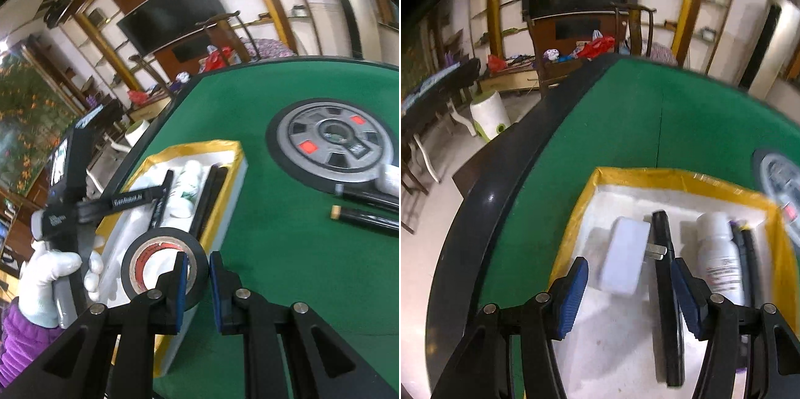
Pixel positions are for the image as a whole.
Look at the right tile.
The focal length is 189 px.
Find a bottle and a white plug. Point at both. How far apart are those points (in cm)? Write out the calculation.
Bottle: pixel (719, 255), depth: about 12.9 cm
White plug: pixel (626, 255), depth: about 11.0 cm
Gap in the image plane: about 7.1 cm
Depth gap = 12.9 - 11.0 = 1.9 cm
Straight-line distance = sqrt(gap in the image plane^2 + depth gap^2) = sqrt(7.1^2 + 1.9^2) = 7.3 cm
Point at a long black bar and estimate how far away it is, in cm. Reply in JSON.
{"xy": [664, 276], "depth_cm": 12.6}
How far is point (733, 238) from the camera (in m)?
0.142
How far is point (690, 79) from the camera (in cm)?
38.4
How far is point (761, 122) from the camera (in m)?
0.338
